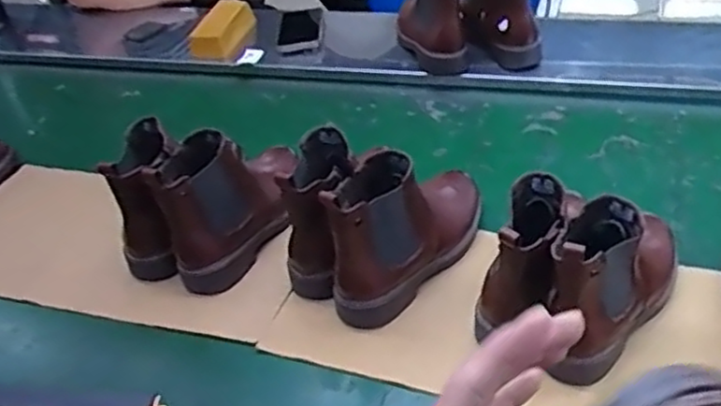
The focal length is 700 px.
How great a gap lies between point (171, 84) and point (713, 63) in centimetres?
91.9

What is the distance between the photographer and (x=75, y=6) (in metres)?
1.67

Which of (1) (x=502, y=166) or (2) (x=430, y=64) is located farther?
(2) (x=430, y=64)

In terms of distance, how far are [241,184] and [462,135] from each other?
0.37m

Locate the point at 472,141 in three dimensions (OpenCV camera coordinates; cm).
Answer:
(16.5, -9.0, 102.3)

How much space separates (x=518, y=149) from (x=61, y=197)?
66.3 centimetres

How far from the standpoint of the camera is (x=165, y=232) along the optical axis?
2.702 feet

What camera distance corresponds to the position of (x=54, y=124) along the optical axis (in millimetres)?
1273

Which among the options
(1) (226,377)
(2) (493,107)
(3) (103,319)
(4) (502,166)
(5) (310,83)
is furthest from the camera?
(5) (310,83)

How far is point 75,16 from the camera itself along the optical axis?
1.60 metres

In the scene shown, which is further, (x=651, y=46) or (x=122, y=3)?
(x=122, y=3)

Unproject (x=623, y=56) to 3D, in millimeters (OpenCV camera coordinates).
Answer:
(423, -235, 1115)

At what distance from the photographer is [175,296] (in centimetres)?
84.8

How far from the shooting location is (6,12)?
172.8 cm

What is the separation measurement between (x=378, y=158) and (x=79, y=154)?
752 mm

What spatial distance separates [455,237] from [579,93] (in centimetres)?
40.3

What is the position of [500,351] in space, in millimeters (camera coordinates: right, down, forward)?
(55, 58, 268)

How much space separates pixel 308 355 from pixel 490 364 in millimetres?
509

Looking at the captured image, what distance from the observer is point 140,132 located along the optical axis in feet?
2.84

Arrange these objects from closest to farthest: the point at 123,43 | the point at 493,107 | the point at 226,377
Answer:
the point at 226,377 < the point at 493,107 < the point at 123,43

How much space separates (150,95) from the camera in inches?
50.00

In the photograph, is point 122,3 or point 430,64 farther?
point 122,3

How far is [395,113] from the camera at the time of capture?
1.13 m
